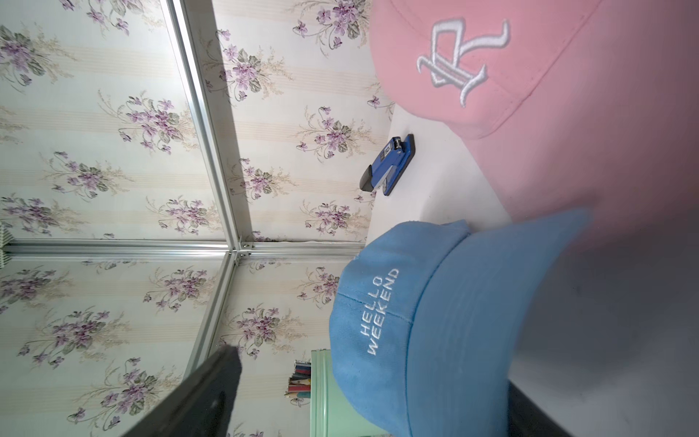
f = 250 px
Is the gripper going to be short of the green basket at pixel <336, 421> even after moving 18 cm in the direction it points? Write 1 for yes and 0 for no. 0
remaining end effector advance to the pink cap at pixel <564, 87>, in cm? 6.6
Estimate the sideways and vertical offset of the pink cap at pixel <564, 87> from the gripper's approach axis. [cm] right: 10.3 / up: 8.6
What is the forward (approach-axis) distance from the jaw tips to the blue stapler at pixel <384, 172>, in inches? 14.2
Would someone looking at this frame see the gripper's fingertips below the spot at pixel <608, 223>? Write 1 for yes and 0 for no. 1
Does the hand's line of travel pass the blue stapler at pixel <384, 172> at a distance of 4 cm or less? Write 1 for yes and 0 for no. 0
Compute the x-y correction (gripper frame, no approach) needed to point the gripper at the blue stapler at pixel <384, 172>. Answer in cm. right: 7.1 / down: 4.5
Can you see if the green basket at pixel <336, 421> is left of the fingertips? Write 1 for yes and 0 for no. 1
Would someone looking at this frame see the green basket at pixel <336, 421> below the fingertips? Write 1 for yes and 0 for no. 1
